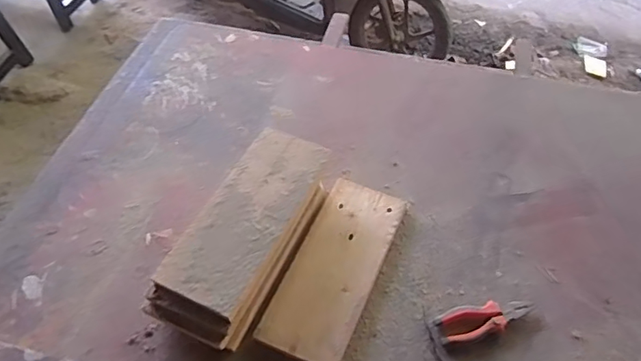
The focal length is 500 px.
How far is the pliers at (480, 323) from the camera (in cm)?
79.9
